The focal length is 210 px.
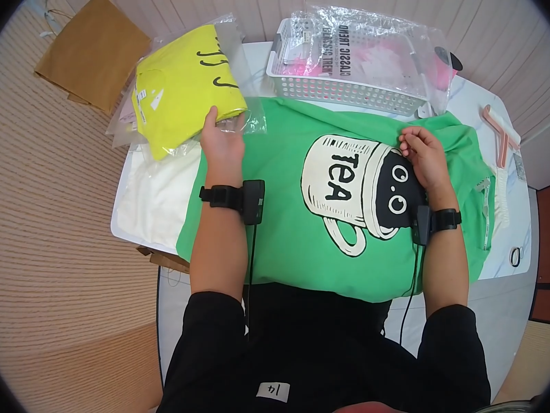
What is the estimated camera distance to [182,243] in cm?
37.6

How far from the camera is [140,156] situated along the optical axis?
0.426m

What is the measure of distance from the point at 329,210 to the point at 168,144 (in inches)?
13.53

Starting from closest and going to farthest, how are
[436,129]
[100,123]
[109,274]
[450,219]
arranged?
[450,219] → [436,129] → [100,123] → [109,274]

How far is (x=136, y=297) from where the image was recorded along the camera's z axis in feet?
2.905

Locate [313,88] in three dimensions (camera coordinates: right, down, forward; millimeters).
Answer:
(75, -231, 368)

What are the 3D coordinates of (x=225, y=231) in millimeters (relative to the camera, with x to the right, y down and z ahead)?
(-74, 37, 307)

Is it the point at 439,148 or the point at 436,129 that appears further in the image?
the point at 436,129

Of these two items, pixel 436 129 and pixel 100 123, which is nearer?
pixel 436 129

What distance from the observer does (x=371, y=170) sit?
35.2 cm

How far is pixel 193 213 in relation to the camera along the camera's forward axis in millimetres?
391

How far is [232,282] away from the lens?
305 mm

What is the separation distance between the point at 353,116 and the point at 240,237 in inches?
12.06

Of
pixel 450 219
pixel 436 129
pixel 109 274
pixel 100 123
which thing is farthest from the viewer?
pixel 109 274

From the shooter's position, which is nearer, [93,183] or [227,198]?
[227,198]

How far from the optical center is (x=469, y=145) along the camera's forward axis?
11.17 inches

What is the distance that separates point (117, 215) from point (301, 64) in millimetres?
553

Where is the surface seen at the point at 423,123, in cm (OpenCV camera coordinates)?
(30.8, -17.2, 33.7)

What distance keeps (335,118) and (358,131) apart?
0.050 metres

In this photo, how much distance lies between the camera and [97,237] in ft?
2.171

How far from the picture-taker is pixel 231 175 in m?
0.333

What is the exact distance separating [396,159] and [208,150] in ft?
1.117

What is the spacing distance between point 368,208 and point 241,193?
21.4 centimetres
